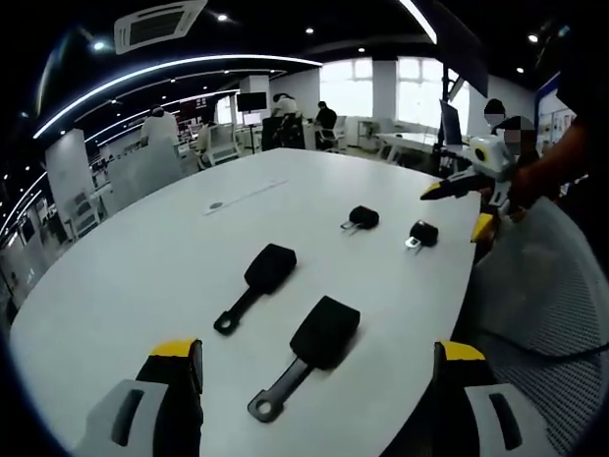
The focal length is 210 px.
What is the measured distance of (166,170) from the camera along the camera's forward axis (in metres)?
1.011

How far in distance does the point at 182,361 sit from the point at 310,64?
6.786m

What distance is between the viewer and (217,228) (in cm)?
44.5

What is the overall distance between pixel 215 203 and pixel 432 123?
16.271 ft

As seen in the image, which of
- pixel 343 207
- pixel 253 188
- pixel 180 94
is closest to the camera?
pixel 343 207

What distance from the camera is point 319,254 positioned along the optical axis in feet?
1.137

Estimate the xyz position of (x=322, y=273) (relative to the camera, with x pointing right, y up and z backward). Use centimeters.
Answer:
(2.7, -6.8, -30.6)

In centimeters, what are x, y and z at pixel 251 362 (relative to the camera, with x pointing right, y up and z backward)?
(-6.0, -14.7, -19.2)

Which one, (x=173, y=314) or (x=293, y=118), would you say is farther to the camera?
(x=293, y=118)

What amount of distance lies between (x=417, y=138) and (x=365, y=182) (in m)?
2.216

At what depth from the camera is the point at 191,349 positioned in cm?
7.6

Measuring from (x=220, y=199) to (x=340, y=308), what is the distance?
0.512 metres

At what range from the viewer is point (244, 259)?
34.5 centimetres

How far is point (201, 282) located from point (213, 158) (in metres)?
2.664

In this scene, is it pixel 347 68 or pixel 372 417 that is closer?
pixel 372 417

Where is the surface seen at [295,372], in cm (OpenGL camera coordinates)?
(-1.1, -14.8, -17.7)

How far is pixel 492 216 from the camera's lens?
0.205 metres

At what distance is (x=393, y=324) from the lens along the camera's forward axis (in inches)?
8.59

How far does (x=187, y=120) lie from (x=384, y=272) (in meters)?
7.383

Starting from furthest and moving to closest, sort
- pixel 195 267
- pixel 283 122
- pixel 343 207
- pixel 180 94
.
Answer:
pixel 180 94, pixel 283 122, pixel 343 207, pixel 195 267

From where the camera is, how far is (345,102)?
15.593 feet

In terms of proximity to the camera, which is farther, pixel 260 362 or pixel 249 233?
pixel 249 233

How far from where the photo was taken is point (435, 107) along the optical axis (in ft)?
11.241
